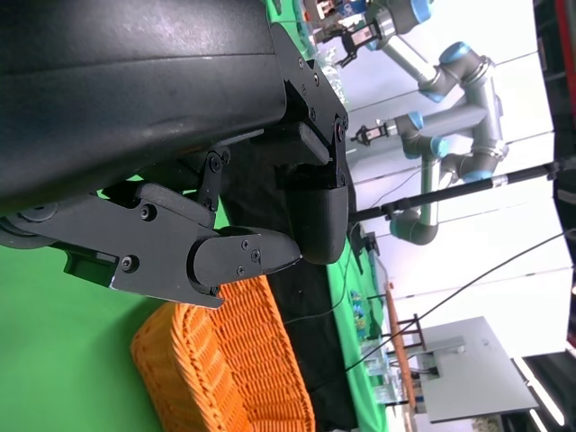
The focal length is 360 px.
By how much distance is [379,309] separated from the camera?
1574mm

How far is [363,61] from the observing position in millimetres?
1772

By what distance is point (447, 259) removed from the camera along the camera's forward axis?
2019 millimetres

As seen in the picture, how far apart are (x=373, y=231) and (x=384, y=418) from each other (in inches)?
44.08

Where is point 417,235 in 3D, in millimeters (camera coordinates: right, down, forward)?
(533, 80, 1528)

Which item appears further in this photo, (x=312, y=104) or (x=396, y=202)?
(x=396, y=202)

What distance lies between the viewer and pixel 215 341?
17.74 inches

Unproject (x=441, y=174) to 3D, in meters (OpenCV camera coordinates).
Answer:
(0.697, -0.202, 1.663)

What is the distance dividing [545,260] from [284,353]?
2.044 meters

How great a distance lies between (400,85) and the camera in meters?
1.794

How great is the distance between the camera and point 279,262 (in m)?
0.133

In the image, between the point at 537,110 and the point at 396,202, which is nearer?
the point at 396,202

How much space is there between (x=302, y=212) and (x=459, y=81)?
165.7 centimetres

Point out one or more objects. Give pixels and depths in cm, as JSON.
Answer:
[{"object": "basket", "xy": [224, 369], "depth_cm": 45.0}]

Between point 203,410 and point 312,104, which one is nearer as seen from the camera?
point 312,104

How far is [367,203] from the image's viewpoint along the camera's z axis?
6.579 feet

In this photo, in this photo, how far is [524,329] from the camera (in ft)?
6.887

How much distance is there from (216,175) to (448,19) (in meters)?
1.876
